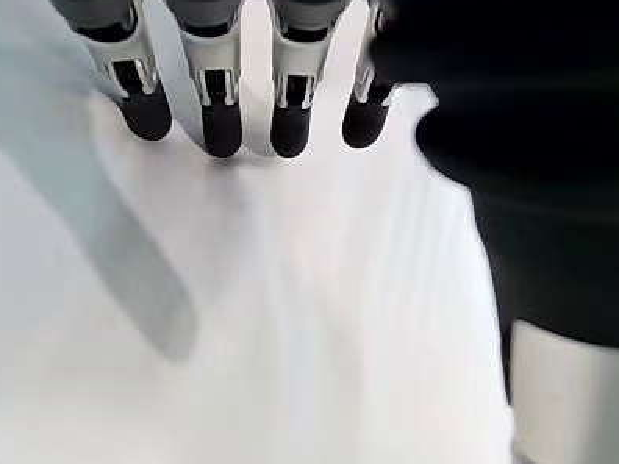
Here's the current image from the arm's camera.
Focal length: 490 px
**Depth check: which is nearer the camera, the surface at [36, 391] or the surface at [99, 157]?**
surface at [36, 391]

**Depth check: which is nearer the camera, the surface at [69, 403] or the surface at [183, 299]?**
surface at [69, 403]

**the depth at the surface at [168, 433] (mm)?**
126

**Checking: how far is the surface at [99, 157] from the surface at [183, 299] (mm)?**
50

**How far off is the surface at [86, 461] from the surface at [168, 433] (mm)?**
21

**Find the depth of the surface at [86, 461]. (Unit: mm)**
115

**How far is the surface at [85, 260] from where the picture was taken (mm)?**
130

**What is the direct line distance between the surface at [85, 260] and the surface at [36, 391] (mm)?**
36

